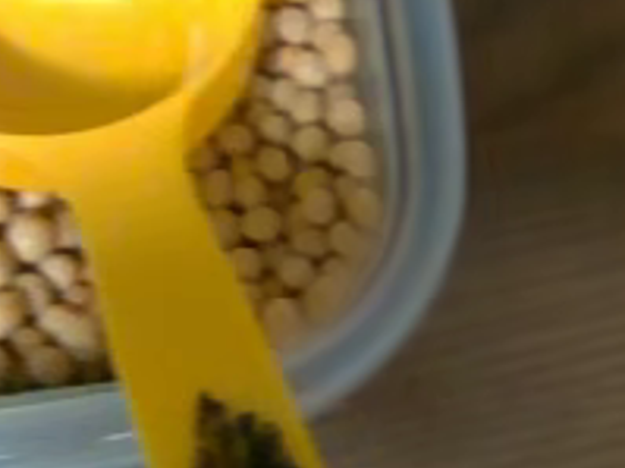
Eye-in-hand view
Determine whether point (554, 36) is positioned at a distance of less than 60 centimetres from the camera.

Yes.

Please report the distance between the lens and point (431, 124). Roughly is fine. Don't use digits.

Sixteen centimetres.

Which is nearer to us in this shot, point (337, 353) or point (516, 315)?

Point (337, 353).

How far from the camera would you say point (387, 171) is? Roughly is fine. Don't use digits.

Sixteen centimetres.

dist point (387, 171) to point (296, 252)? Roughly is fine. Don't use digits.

Two centimetres.

